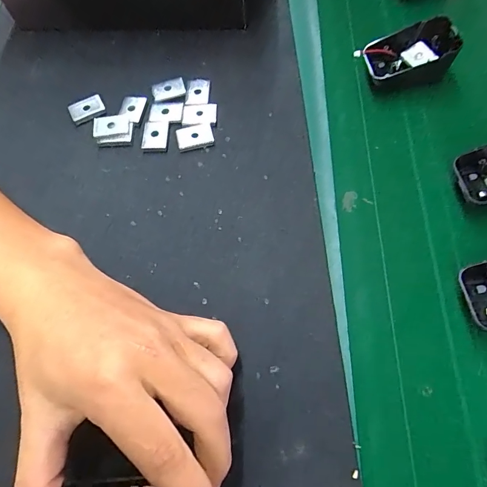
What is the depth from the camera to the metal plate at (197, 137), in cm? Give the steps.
Edge pixels: (176, 141), (213, 133)
Physical span parallel to the image plane ≈ 3.0 cm
Span in pixels = sqrt((213 - 176)^2 + (141 - 133)^2) = 38 px
Focal length ≈ 380 px
Depth = focal length * physical span / span in pixels = 380 * 3.0 / 38 = 30.0 cm
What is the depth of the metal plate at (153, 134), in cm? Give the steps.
Edge pixels: (155, 121), (155, 150)
Physical span parallel to the image plane ≈ 2.4 cm
Span in pixels = 150 - 121 = 29 px
Depth = focal length * physical span / span in pixels = 380 * 2.4 / 29 = 31.4 cm
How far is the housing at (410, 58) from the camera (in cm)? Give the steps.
Edge pixels: (368, 79), (461, 38)
Physical span parallel to the image plane ≈ 8.6 cm
Span in pixels = sqrt((461 - 368)^2 + (79 - 38)^2) = 102 px
Depth = focal length * physical span / span in pixels = 380 * 8.6 / 102 = 32.0 cm
